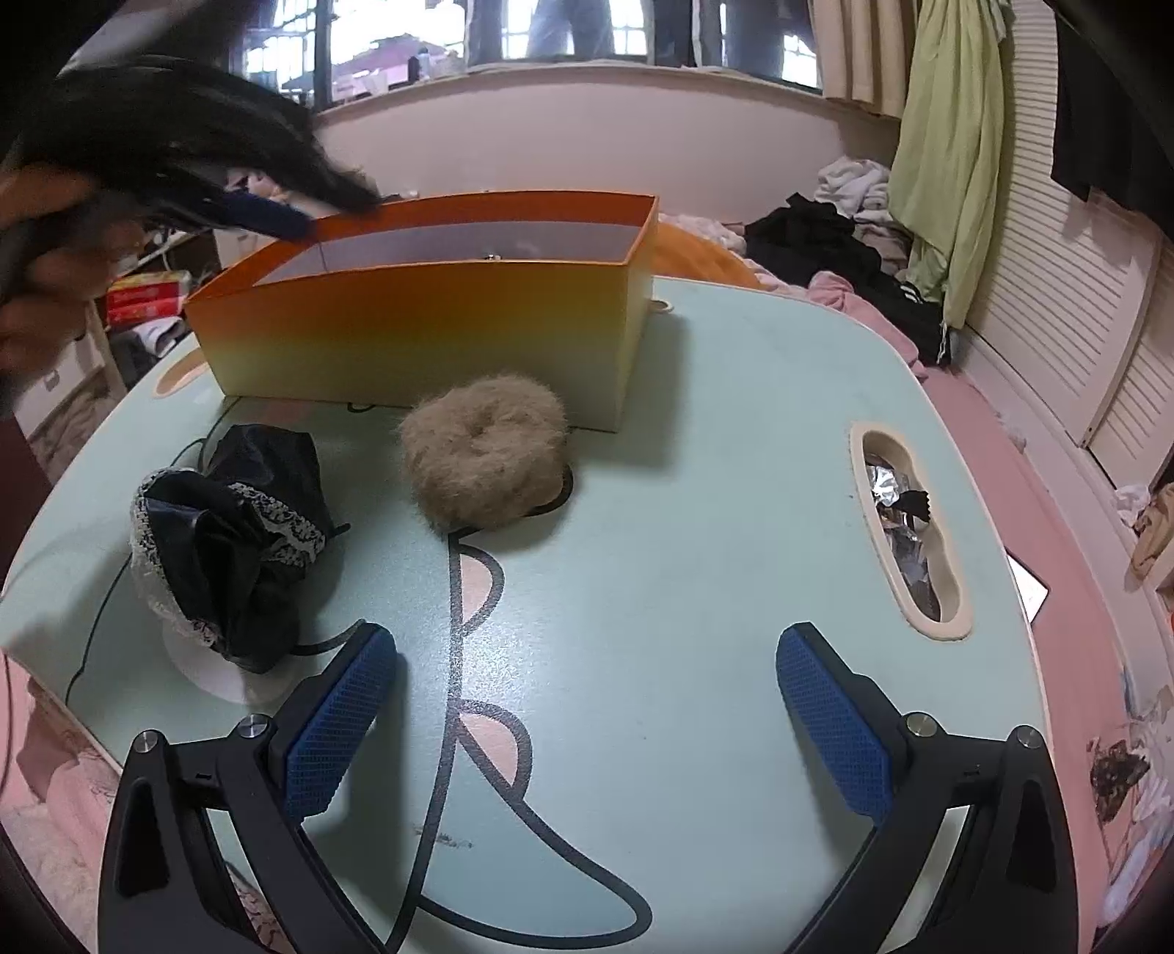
Q1. Compared with 0.023 meters, is the furry brown ball narrower?
A) No B) Yes
A1. A) No

Q2. Camera directions only: what left/right, up/down and forward/back move takes the orange box @ [413, 299] to the furry brown ball @ [486, 445]?
A) right by 0.032 meters, up by 0.056 meters, back by 0.011 meters B) right by 0.032 meters, down by 0.056 meters, back by 0.011 meters C) left by 0.032 meters, down by 0.056 meters, back by 0.011 meters D) left by 0.032 meters, up by 0.056 meters, back by 0.011 meters
A2. B) right by 0.032 meters, down by 0.056 meters, back by 0.011 meters

